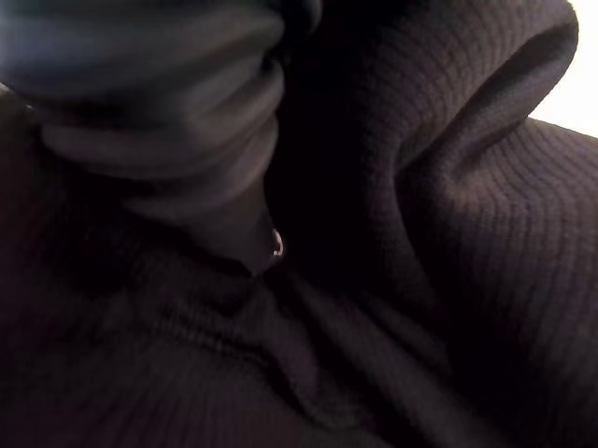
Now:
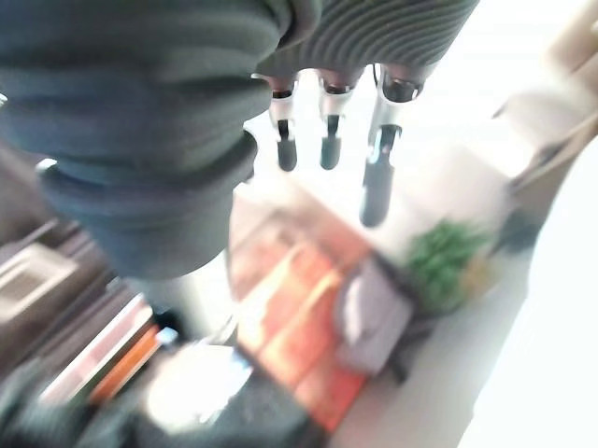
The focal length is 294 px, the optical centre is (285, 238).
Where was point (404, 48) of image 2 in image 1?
moved
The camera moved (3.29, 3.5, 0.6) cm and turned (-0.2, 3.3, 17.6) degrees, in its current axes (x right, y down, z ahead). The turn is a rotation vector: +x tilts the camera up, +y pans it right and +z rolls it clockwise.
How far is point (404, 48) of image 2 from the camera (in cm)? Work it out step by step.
In image 1: it moved, so can't triangulate
Depth ≈ 8.2 cm
